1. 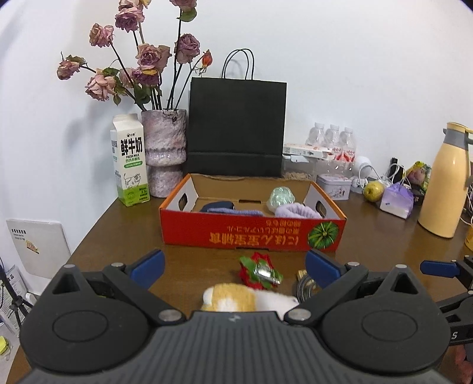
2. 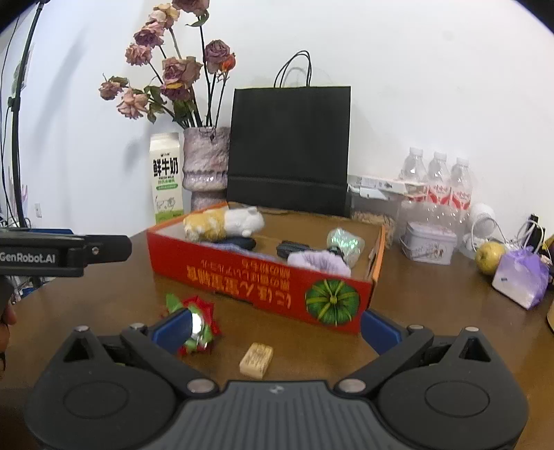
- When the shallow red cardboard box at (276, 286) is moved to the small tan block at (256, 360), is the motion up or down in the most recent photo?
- Down
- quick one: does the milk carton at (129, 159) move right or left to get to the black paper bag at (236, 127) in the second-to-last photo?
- Right
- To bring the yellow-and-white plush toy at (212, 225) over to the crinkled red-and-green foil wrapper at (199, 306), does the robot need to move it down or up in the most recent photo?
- Down
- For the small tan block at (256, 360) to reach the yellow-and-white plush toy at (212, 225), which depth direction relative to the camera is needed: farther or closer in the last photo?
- Farther
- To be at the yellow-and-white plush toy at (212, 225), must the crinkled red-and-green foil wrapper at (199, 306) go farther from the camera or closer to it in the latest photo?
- Farther
